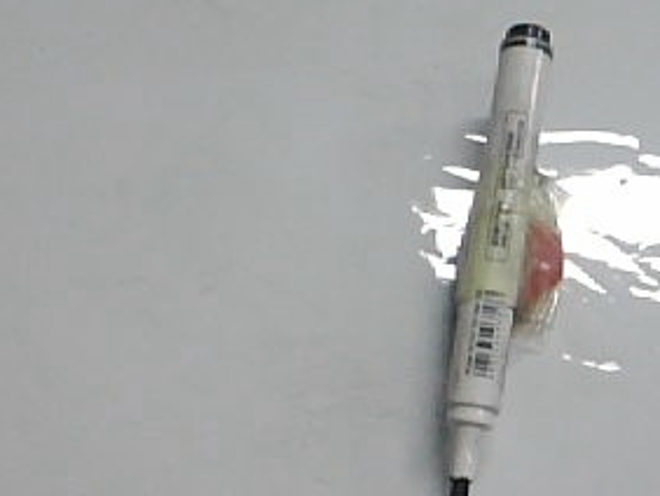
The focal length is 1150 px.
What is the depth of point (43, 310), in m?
0.328
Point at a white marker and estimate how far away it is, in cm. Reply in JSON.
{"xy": [490, 270], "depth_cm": 30.8}
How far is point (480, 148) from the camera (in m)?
0.349
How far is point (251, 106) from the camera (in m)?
0.352
